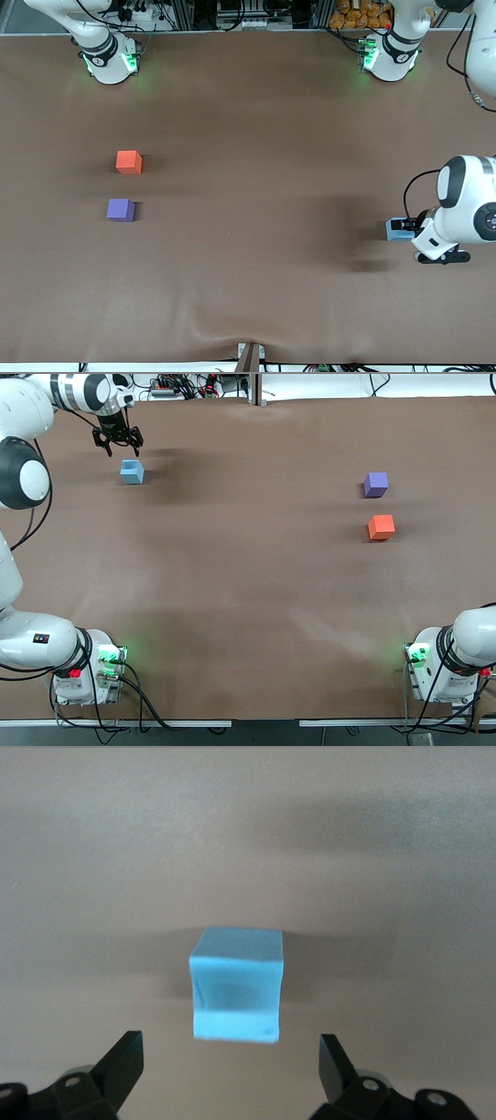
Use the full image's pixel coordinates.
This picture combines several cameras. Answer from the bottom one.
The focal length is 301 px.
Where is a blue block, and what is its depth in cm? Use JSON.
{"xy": [235, 984], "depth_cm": 18.2}
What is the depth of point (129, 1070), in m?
0.134
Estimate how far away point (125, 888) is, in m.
0.227
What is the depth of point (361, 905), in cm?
22.1
